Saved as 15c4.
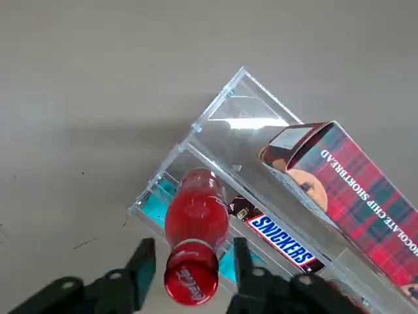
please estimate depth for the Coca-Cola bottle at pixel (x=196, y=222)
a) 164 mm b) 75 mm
a)
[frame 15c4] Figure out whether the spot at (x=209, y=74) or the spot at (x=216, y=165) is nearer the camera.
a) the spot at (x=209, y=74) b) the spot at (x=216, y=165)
b)
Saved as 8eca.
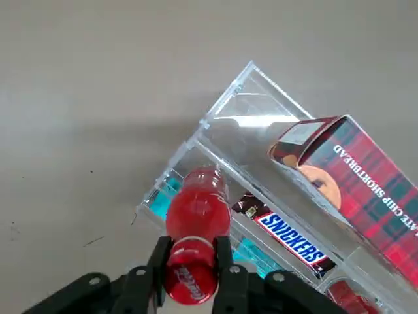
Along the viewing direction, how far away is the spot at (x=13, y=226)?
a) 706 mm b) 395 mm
b)
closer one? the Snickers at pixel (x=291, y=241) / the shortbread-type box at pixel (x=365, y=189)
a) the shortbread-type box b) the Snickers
a)
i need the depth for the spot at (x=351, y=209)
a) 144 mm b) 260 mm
a)
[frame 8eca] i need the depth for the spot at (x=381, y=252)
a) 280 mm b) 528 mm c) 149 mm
c)
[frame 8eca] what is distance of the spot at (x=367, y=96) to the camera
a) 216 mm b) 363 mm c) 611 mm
b)
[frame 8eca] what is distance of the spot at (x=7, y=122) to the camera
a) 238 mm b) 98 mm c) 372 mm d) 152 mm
c)
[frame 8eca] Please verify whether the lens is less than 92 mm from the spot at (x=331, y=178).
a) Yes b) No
b)
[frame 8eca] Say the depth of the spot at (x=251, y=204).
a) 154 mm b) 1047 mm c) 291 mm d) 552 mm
c)
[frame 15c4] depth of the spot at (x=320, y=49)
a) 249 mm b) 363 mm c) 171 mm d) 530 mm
b)
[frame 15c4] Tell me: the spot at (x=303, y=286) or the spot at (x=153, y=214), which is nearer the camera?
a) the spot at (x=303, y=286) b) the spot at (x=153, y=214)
a)
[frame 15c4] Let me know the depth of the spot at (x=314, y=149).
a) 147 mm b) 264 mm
a)
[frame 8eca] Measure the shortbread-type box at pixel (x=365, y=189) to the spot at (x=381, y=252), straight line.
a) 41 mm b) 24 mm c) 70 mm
a)
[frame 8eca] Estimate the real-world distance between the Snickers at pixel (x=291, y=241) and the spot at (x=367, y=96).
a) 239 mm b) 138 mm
a)
